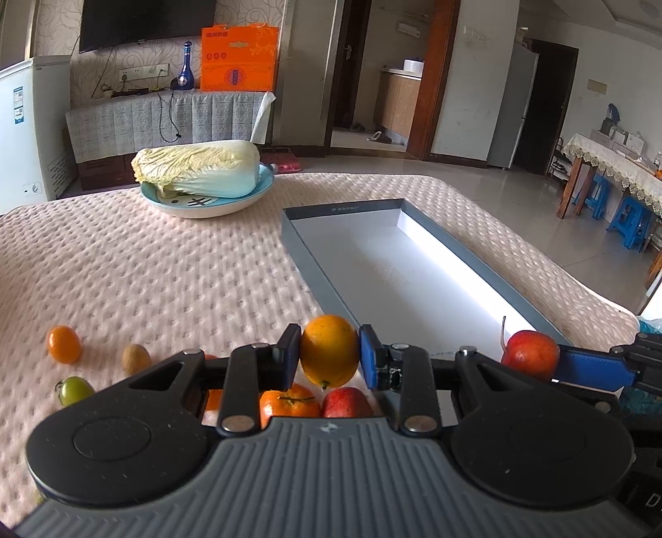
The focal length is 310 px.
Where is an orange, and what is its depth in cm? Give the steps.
Pixel: (329, 340)
Opposite edges: (329, 315), (329, 387)
Apparent size = 387 − 315 = 72 px
Physical size ≈ 3.4 cm
Distance = focal length × physical size ÷ apparent size = 310 × 3.4 ÷ 72 = 14.6 cm
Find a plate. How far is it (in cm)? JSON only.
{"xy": [207, 210], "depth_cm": 35.3}
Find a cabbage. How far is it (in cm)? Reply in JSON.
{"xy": [224, 169], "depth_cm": 38.6}
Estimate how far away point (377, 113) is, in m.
3.305
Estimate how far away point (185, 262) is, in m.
0.307
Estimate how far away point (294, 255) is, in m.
0.323
